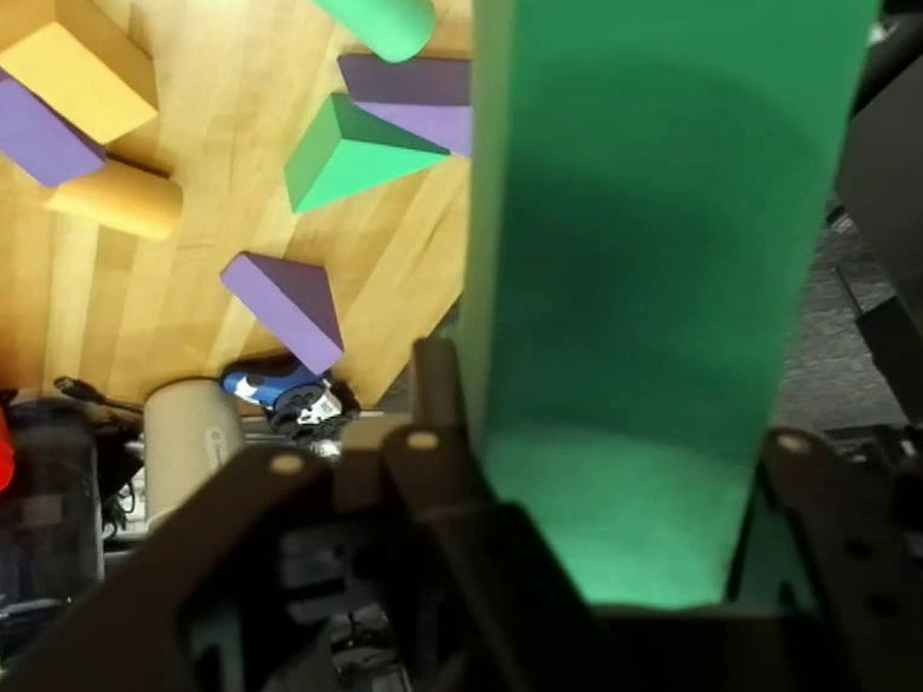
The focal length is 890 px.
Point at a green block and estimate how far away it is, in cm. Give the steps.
Pixel: (355, 152)
Edge pixels: (338, 93), (372, 186)
Span in the image = √((372 − 338)² + (186 − 93)²) = 99 px
Actual span ≈ 5.8 cm
Depth = focal length × actual span ÷ span in the image = 890 × 5.8 ÷ 99 = 52.1 cm
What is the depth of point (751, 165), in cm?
10.5
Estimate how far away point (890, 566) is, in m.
0.09
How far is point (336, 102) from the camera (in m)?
0.52
